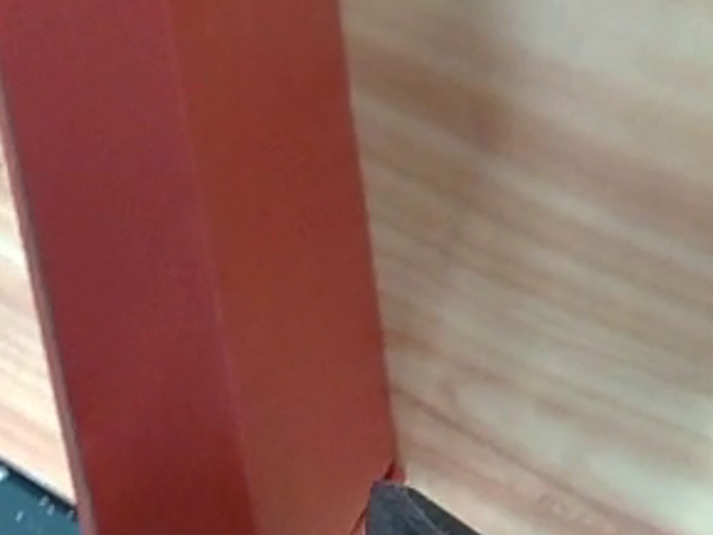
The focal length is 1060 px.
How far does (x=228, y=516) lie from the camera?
0.144m

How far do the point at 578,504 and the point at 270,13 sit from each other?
0.366 ft

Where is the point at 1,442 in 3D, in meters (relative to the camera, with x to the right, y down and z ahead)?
(-0.092, 0.045, 0.261)

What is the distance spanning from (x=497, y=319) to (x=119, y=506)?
99 mm

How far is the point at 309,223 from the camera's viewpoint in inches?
7.19

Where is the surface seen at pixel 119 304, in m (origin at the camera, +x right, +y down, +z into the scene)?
(-0.031, 0.005, 0.136)

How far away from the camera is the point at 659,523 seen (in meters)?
0.211

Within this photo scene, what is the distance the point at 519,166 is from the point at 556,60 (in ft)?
0.063

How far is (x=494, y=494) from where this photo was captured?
22.0 cm

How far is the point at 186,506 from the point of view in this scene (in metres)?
0.140

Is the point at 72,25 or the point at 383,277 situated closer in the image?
the point at 72,25

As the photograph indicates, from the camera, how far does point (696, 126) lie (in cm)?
19.6

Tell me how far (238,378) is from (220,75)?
1.68 inches

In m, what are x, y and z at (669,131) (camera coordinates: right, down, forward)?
(0.051, -0.022, 0.197)

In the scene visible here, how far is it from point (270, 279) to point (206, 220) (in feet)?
0.076

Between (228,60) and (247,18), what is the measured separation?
1.2 cm

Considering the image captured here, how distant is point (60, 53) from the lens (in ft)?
0.429

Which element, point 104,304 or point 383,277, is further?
point 383,277

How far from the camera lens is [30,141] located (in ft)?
0.424

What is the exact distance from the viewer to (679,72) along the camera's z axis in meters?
0.194
